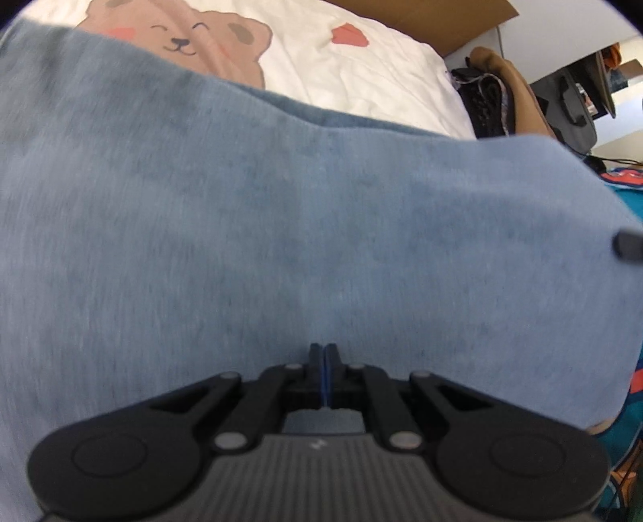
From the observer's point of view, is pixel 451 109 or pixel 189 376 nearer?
pixel 189 376

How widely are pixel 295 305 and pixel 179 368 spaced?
6.4 cm

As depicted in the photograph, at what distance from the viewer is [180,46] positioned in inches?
5.83

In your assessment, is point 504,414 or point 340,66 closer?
point 504,414

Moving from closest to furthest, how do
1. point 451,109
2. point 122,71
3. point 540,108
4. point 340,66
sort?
point 122,71
point 340,66
point 451,109
point 540,108

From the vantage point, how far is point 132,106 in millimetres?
97

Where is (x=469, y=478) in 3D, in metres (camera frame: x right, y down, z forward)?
(0.030, 0.039, 0.043)

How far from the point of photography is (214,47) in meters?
0.160

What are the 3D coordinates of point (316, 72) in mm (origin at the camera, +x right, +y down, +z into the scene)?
(-1, -185, 216)

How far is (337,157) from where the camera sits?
0.175 metres

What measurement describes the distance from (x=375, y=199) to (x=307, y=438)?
144 millimetres

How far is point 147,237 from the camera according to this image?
0.109 m

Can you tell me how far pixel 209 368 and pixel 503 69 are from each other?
0.468 m

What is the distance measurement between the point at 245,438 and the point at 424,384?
0.057 meters

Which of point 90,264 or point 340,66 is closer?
point 90,264

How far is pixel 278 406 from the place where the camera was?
81 mm

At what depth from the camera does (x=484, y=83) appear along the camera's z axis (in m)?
0.288

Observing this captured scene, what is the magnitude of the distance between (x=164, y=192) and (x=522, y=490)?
0.155 meters

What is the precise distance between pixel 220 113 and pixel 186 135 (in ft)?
0.075

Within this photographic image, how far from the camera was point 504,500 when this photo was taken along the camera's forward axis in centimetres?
3.5

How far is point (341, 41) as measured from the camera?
0.250 meters

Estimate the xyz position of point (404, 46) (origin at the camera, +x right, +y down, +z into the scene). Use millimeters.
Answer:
(120, -324, 300)

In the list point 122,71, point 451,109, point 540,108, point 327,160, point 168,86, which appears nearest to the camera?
point 122,71
